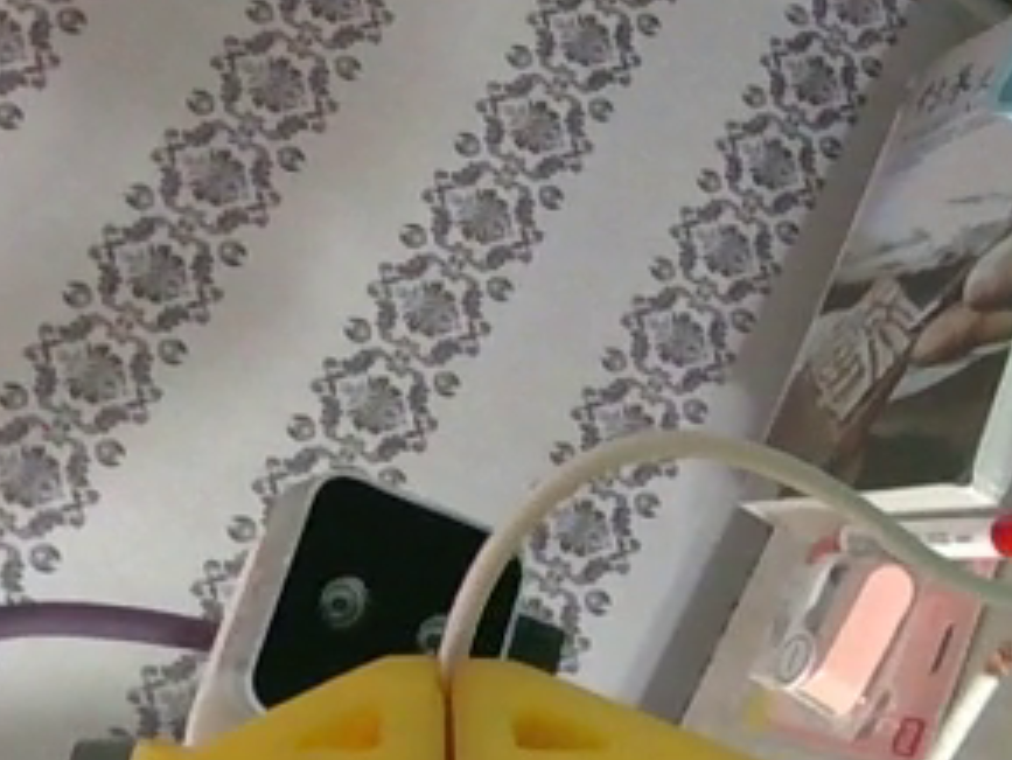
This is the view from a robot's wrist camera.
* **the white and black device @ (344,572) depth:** 22.7 cm
